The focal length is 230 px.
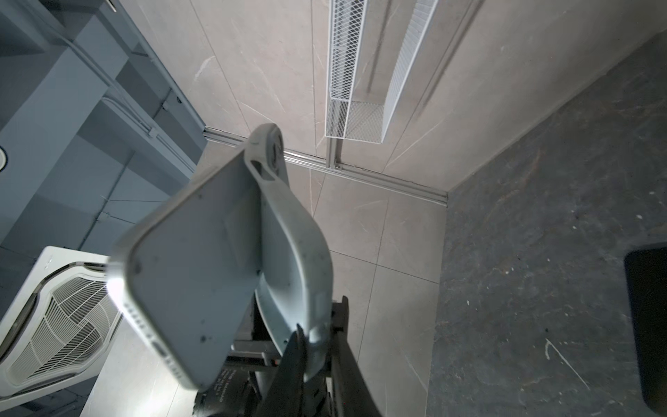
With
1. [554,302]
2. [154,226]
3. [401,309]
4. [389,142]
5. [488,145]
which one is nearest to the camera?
[154,226]

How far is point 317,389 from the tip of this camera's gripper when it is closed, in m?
0.118

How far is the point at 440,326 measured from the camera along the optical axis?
2.057 feet

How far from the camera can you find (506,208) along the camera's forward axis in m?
0.489

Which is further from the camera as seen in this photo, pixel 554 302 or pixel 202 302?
pixel 554 302

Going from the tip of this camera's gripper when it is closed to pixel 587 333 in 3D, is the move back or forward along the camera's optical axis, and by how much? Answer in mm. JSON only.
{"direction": "forward", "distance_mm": 198}

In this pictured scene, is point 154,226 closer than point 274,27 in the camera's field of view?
Yes

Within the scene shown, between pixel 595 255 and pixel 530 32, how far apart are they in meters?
0.319

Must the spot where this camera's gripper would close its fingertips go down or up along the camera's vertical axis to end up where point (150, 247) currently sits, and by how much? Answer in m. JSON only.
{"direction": "up", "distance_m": 0.040}

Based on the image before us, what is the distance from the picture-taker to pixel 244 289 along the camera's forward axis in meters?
0.119

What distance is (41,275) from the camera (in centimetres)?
146.2

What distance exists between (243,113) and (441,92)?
58.5cm

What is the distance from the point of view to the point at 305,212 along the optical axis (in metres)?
0.093

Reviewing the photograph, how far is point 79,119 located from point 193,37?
72.13 inches

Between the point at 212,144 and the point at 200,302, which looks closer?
the point at 200,302

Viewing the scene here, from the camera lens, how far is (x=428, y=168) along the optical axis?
2.452 ft

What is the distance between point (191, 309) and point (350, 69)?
50.2cm

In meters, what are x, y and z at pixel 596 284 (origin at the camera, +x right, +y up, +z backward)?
(0.351, -0.089, -0.296)

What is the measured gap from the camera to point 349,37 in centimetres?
41.6

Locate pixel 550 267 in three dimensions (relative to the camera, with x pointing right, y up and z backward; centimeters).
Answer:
(35.9, -8.5, -36.1)

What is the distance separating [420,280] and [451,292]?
161mm

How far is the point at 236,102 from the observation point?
28.55 inches

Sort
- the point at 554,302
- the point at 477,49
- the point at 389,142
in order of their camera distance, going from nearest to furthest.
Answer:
the point at 554,302, the point at 477,49, the point at 389,142

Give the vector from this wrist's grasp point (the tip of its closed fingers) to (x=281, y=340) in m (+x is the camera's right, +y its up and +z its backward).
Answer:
(-0.021, -0.020, -0.039)

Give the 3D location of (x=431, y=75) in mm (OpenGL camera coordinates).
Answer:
(228, 252, -470)

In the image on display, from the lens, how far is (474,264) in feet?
1.803

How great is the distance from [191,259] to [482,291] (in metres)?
0.594
